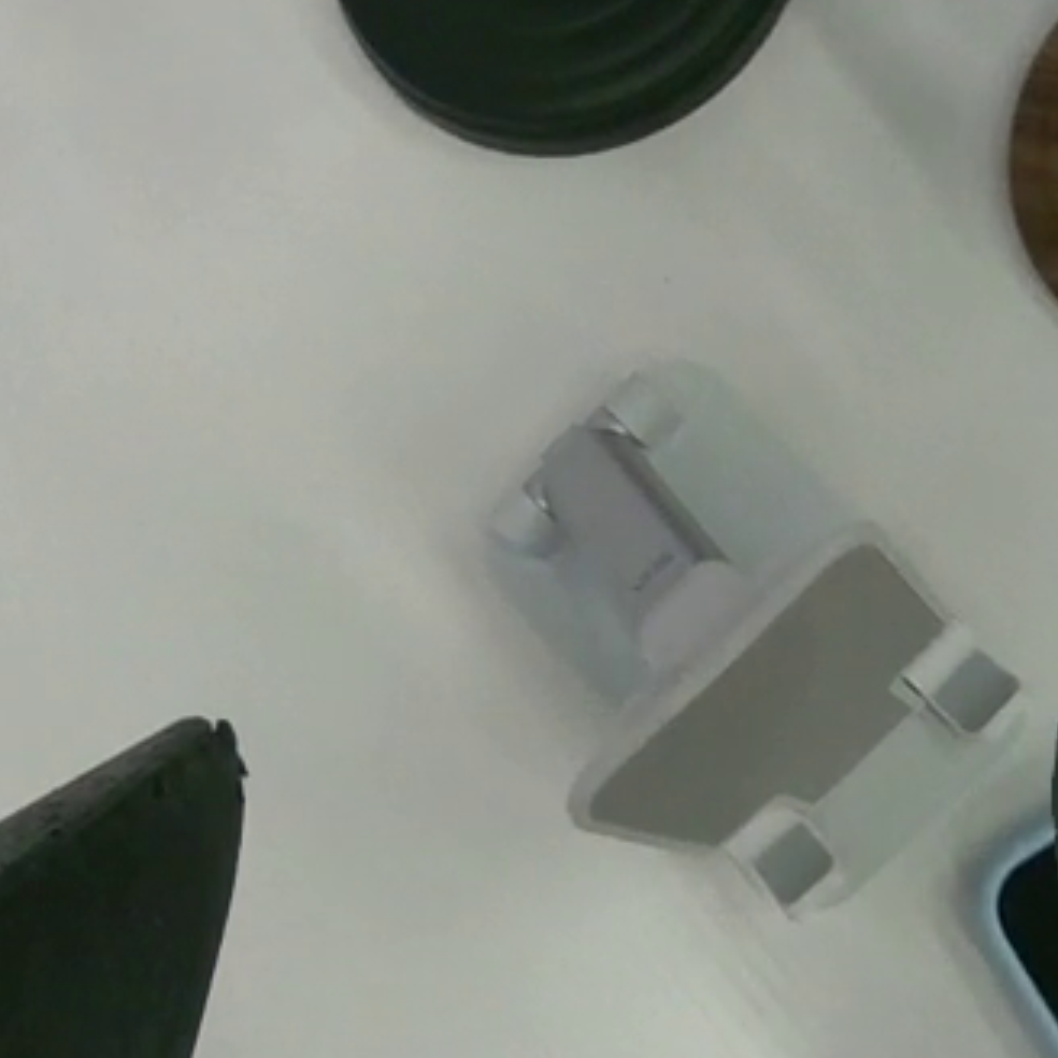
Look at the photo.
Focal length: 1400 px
<question>What is the real-world size of the phone stand at <814, 730> at its longest?</question>
<answer>0.11 m</answer>
<question>How wide does the phone stand at <814, 730> measure?</question>
<answer>0.06 m</answer>
<question>Depth estimate for the phone stand at <814, 730>, please.</question>
<answer>0.25 m</answer>
